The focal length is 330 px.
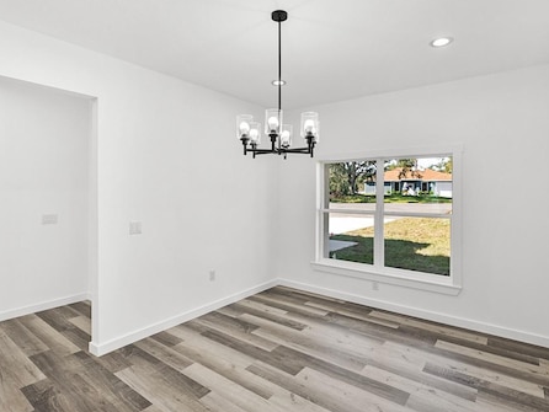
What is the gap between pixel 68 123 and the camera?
167 inches

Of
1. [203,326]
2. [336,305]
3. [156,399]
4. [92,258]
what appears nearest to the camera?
[156,399]

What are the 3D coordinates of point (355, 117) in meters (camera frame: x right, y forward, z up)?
(1.07, 4.36, 1.18)

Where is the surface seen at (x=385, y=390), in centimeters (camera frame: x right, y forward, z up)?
(86, 250, -142)

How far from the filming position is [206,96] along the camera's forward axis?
3.98 meters

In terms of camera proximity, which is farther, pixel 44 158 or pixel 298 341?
pixel 44 158

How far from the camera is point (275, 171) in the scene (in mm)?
5090

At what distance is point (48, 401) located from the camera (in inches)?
90.4

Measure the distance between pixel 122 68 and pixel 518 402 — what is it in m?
4.30

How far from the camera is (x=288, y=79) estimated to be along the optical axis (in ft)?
11.8

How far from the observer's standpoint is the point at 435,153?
377 centimetres

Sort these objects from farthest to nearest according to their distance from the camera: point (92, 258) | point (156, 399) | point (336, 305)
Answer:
point (336, 305) > point (92, 258) > point (156, 399)

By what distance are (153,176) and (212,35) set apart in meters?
1.55

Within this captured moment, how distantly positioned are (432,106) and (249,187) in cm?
250

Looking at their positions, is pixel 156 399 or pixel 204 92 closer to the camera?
pixel 156 399

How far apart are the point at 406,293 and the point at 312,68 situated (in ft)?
9.34

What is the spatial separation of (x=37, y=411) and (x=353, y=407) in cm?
217

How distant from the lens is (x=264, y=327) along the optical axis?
3.60 meters

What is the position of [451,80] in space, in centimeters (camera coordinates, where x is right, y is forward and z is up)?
(195, 363, 139)

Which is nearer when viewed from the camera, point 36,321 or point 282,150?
point 282,150

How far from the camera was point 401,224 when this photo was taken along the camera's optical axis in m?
4.18

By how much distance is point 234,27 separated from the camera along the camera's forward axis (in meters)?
2.48

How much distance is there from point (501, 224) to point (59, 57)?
443 cm
